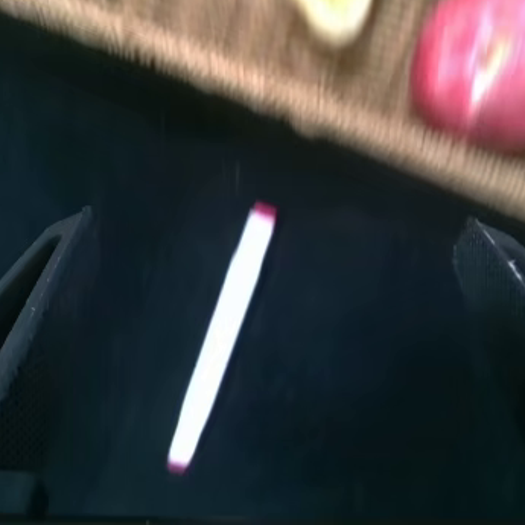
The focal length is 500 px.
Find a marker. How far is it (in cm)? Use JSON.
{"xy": [259, 229], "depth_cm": 26.2}
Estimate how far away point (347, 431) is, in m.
0.29
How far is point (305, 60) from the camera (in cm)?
23.8
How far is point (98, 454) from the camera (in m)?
0.29
